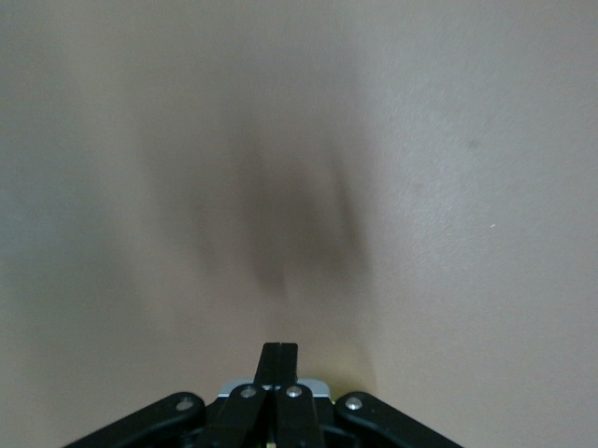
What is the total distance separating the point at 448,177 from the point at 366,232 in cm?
5.5

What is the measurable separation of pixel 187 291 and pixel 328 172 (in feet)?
0.402

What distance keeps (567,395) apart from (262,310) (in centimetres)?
19.3

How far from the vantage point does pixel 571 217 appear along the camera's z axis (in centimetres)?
19.5

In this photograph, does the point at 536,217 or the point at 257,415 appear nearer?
the point at 257,415

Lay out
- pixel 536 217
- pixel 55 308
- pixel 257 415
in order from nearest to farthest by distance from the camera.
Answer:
pixel 257 415 < pixel 536 217 < pixel 55 308

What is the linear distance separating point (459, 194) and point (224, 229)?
0.140m

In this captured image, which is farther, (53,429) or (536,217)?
(53,429)

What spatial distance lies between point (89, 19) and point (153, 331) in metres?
0.202

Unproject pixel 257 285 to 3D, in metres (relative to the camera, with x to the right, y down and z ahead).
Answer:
(-0.029, 0.037, 0.233)

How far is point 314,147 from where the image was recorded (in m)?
0.209

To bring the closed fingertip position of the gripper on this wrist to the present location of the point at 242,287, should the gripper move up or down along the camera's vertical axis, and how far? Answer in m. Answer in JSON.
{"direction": "up", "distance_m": 0.024}

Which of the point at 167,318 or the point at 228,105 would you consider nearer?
the point at 228,105

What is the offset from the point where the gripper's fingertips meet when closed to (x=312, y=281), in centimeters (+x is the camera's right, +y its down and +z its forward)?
(1.7, -2.9, 6.2)

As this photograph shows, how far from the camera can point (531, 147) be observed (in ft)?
0.627

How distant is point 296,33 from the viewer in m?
0.197

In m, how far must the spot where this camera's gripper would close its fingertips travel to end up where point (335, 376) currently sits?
0.088

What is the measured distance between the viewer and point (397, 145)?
202 millimetres

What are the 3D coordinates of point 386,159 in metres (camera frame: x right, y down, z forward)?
(0.048, -0.039, 0.204)

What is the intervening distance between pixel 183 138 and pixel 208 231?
0.059 m

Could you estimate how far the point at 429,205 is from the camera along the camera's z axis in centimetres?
20.6

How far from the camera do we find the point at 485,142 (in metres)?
0.194

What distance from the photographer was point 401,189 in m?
0.206

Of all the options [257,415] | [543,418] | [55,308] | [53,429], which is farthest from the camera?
[53,429]

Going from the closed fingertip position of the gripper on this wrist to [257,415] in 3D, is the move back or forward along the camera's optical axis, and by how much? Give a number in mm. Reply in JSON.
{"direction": "back", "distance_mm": 57}

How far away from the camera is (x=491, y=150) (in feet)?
0.639

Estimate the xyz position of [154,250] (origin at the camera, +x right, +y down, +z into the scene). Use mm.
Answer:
(-97, 15, 239)
